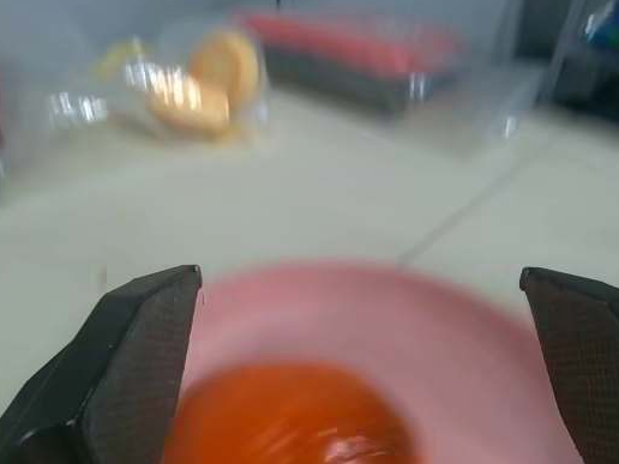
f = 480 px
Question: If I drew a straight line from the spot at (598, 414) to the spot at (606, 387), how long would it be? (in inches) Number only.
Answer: 0.2

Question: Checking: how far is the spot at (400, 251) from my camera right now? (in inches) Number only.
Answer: 11.4

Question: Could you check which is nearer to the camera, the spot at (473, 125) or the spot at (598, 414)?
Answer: spot at (598, 414)

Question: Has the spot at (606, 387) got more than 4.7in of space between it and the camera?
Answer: no

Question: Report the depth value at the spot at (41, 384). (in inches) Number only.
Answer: 2.4

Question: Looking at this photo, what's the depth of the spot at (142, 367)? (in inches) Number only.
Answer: 2.7

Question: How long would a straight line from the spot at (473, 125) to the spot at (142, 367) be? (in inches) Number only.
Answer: 16.3

